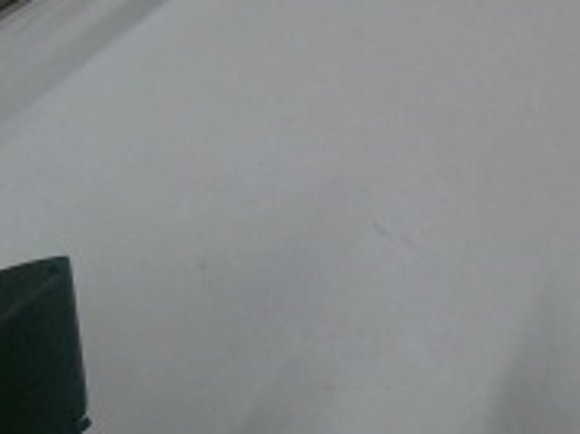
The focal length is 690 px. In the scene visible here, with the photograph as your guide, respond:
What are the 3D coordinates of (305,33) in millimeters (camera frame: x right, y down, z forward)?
(5, -56, 213)

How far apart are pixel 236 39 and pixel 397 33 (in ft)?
0.165

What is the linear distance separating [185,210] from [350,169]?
1.70 inches

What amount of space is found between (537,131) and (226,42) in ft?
0.309

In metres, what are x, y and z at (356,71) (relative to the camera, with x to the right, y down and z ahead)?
(0.020, -0.043, 0.203)

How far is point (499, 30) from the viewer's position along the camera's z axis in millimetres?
221

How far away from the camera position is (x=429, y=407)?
0.136m

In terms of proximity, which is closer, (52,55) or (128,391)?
(128,391)

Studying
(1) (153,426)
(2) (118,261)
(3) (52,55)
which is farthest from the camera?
(3) (52,55)

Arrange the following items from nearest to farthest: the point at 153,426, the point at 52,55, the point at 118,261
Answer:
the point at 153,426, the point at 118,261, the point at 52,55

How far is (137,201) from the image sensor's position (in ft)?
0.549

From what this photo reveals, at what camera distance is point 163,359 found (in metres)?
0.141

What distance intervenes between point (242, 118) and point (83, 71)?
4.7 centimetres

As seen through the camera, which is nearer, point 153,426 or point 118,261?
point 153,426

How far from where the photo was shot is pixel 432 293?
154mm

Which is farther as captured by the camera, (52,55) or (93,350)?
(52,55)

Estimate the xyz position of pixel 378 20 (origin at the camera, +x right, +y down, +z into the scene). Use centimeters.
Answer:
(2.9, -6.3, 22.0)

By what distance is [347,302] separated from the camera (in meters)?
0.152

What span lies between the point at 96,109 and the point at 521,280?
117mm

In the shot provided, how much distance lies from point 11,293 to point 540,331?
11.2 cm

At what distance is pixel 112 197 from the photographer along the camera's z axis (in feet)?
0.549

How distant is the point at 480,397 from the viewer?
5.44 inches

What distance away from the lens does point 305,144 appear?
0.182 m
